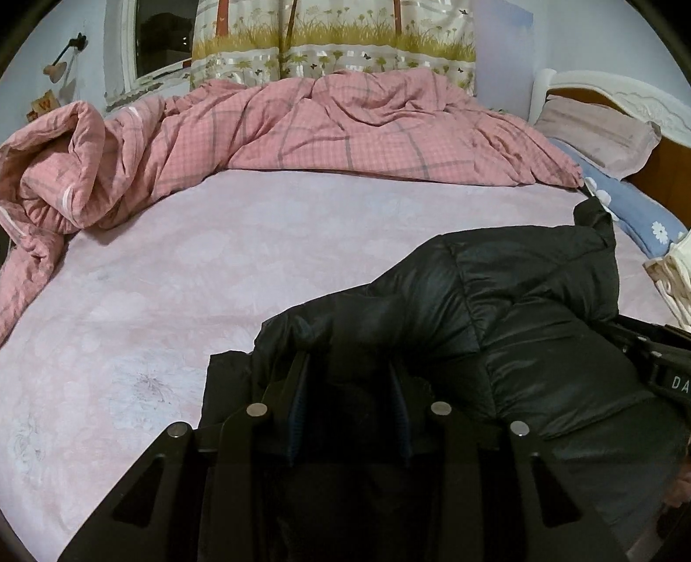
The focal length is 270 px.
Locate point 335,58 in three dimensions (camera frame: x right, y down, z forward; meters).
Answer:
(-0.036, -0.861, 0.778)

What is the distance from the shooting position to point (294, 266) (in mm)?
241

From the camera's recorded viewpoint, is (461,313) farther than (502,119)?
No

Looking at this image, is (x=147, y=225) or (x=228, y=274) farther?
(x=147, y=225)

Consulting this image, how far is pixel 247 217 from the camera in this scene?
1.026ft

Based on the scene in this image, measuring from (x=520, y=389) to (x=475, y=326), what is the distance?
0.157 feet

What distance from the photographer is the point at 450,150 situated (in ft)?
1.30

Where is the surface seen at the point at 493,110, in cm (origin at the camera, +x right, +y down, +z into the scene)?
(74.8, -86.7, 100.2)

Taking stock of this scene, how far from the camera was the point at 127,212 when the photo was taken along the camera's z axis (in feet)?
1.08

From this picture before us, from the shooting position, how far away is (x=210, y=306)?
7.83 inches

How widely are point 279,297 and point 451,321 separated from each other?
0.13m

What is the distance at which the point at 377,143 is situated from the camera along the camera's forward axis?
40.8 cm

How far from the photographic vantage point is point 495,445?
2.36 inches

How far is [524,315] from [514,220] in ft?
0.81

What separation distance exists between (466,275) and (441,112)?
542 millimetres

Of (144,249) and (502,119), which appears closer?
(144,249)

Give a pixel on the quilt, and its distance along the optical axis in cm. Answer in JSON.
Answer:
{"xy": [343, 128], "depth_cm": 44.9}

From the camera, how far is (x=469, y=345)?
0.467 feet
